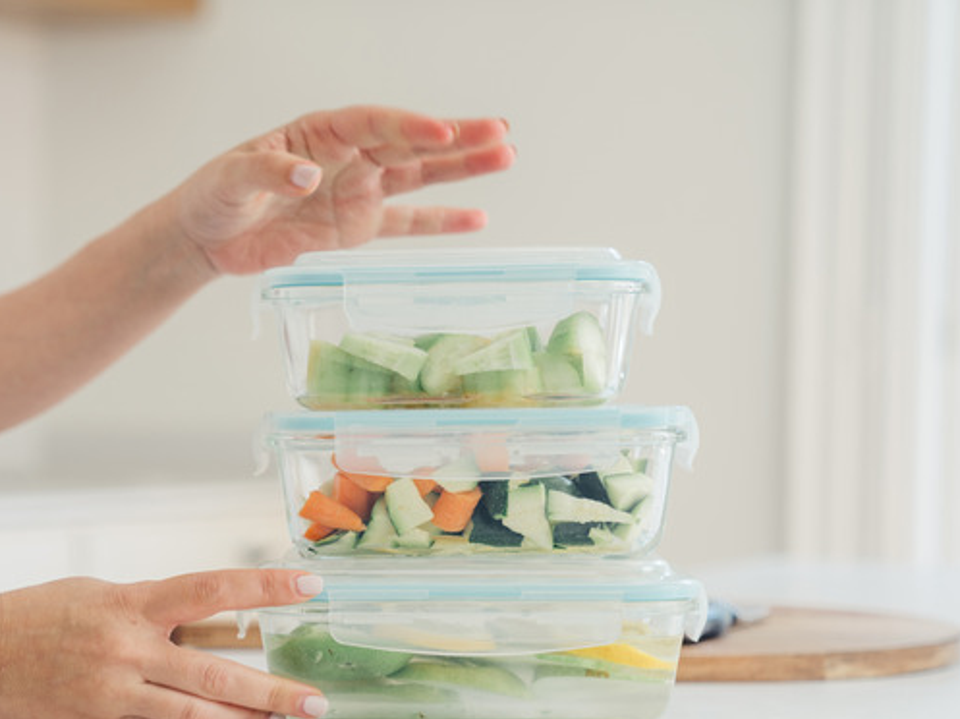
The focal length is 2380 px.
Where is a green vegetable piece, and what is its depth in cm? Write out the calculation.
Location: (331, 658)
Edge pixels: (269, 652), (406, 663)
Size in pixels = sqrt((406 - 269)^2 + (663 - 652)^2) = 137 px
Actual size: about 5.8 cm
Depth = focal length * actual size / size in pixels = 2380 * 5.8 / 137 = 100.8 cm
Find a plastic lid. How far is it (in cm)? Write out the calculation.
Location: (497, 603)
Edge pixels: (311, 607), (705, 600)
Size in pixels = sqrt((705 - 311)^2 + (607 - 600)^2) = 394 px
Actual size: about 16.4 cm
Depth = focal length * actual size / size in pixels = 2380 * 16.4 / 394 = 99.1 cm
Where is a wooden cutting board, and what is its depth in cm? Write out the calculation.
Location: (760, 646)
Edge pixels: (174, 634), (957, 646)
Size in pixels = sqrt((957 - 174)^2 + (646 - 634)^2) = 783 px
Actual size: about 39.4 cm
Depth = focal length * actual size / size in pixels = 2380 * 39.4 / 783 = 119.8 cm
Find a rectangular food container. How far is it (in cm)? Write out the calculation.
Location: (489, 644)
Edge pixels: (265, 652), (694, 636)
Size in pixels = sqrt((694 - 265)^2 + (652 - 636)^2) = 429 px
Actual size: about 18.0 cm
Depth = focal length * actual size / size in pixels = 2380 * 18.0 / 429 = 99.9 cm
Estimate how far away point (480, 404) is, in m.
1.004
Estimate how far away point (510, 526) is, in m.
0.992
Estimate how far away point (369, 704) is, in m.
1.012
